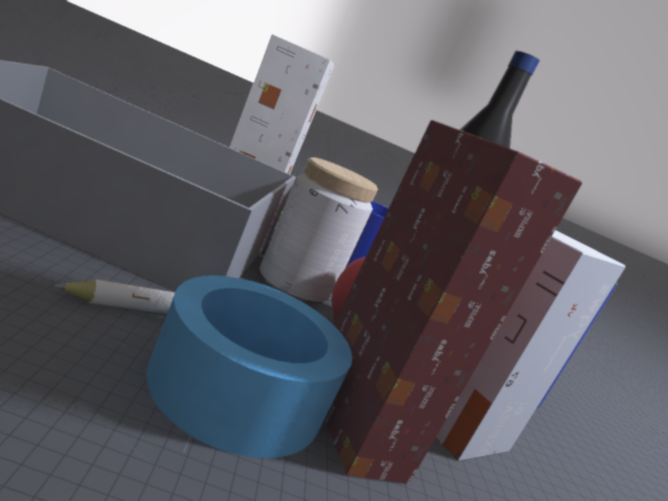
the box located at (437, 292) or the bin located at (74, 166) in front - the box
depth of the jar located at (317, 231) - 17.7 inches
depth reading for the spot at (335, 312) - 16.9 inches
